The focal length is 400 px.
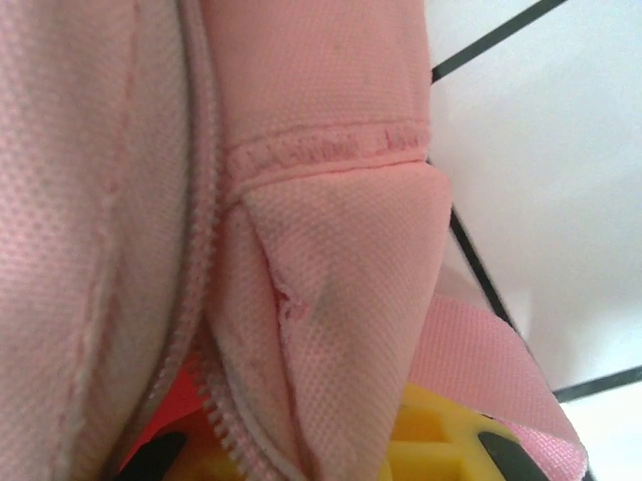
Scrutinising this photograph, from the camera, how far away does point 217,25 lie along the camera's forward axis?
5.7 centimetres

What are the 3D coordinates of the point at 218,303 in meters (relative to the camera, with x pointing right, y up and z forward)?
(-0.014, -0.008, 0.056)

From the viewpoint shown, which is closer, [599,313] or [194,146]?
[194,146]

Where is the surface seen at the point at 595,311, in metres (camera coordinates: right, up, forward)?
(0.076, -0.018, 0.108)

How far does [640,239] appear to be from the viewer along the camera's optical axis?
103mm

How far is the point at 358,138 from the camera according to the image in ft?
0.196

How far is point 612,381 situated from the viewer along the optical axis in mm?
108

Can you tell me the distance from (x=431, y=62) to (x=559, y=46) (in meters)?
0.033

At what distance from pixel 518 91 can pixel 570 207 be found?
3.5 centimetres

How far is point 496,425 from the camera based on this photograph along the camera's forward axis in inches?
2.53

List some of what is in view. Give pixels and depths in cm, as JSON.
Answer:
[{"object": "student bag", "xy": [331, 150], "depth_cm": 5.7}]

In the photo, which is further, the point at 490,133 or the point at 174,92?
the point at 490,133

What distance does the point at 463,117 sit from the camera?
0.115 m

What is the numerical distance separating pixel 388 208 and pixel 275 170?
0.057 feet

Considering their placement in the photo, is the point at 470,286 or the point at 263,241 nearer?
the point at 263,241

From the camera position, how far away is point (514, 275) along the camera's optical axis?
0.114 meters

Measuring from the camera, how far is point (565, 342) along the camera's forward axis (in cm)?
11.1
